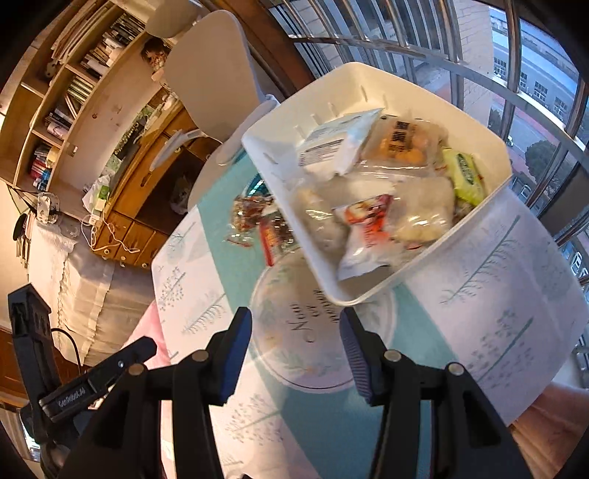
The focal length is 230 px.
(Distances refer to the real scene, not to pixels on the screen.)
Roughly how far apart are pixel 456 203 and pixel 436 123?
0.13 metres

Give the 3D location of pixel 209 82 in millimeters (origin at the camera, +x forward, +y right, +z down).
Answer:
(560, -291, -581)

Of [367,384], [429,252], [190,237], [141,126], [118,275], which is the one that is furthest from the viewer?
[118,275]

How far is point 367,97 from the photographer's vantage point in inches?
12.87

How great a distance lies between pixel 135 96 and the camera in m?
0.88

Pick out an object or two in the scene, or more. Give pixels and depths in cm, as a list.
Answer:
- white basket (372, 291): 16.9 cm

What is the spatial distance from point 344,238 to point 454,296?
0.14 meters

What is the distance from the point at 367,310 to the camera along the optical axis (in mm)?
249

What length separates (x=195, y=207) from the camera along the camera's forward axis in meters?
0.49

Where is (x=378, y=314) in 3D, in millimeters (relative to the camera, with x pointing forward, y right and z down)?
(241, 96, 69)

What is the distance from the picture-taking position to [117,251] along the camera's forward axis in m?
1.05

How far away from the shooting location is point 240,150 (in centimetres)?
44.7

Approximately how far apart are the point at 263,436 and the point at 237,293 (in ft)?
0.77

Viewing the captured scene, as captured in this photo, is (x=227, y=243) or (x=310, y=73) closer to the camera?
(x=227, y=243)

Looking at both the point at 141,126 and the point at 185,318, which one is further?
the point at 141,126

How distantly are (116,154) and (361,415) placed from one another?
1.64 meters

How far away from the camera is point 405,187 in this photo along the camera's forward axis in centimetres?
20.1

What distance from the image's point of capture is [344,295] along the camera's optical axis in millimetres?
195
